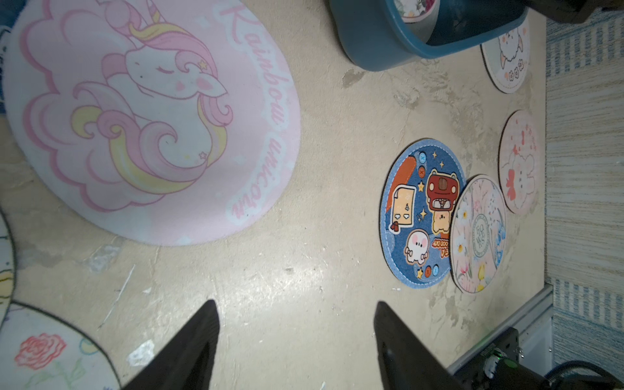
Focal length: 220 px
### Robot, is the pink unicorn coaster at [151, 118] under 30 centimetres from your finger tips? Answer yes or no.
yes

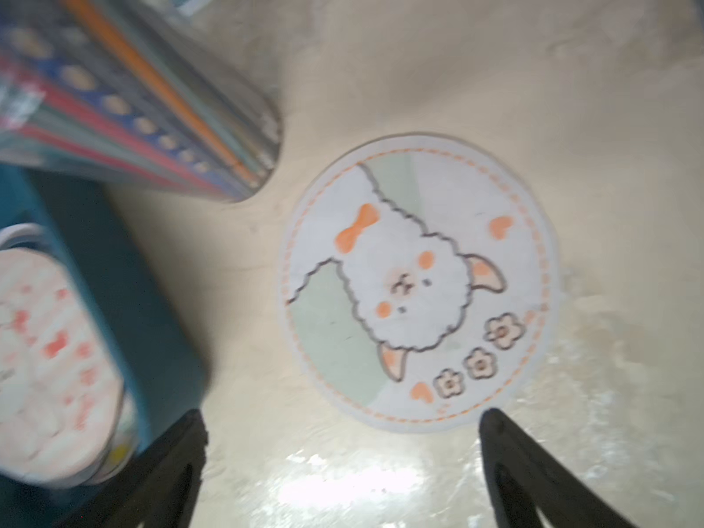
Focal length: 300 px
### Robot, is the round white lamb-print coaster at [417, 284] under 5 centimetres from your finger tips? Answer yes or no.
no

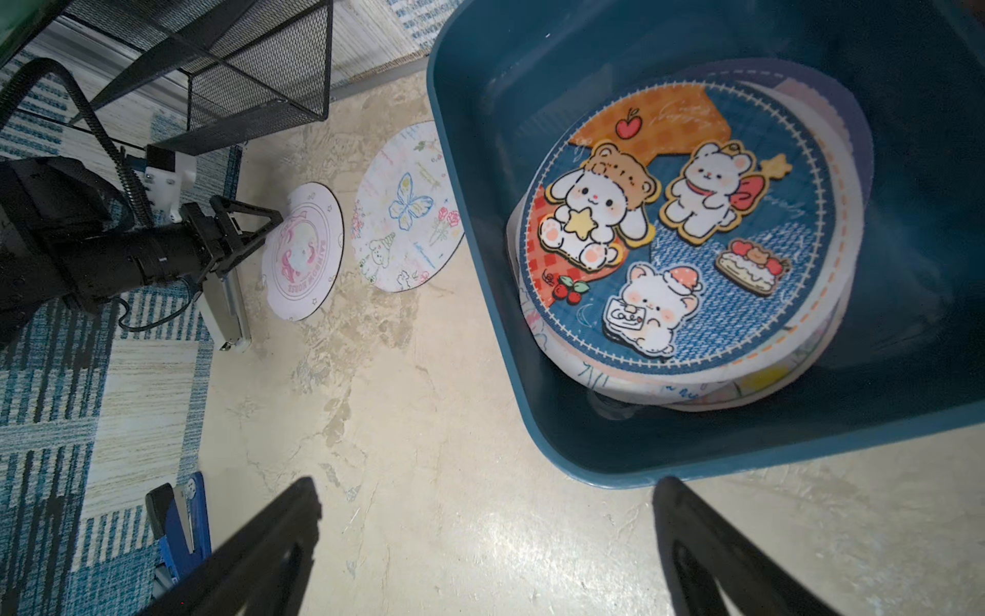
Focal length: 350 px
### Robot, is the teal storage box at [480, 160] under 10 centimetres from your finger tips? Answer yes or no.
no

